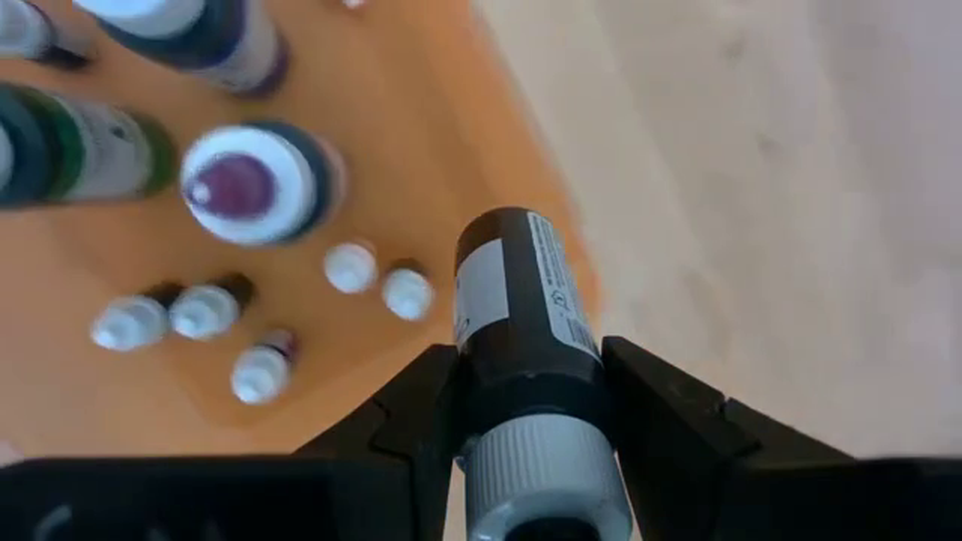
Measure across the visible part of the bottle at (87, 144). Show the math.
True span ~ 3.0 cm
Edges: (87, 102), (87, 200)
Apparent span = 200 - 102 = 98 px
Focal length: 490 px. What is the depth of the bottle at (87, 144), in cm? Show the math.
Depth = focal length * true span / apparent span = 490 * 3.0 / 98 = 15.0 cm
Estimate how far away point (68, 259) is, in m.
0.195
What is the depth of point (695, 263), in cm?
24.2
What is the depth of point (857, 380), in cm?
27.1
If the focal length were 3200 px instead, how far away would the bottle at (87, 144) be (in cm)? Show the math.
Depth = focal length * true span / apparent span = 3200 * 3.0 / 98 = 98.0 cm
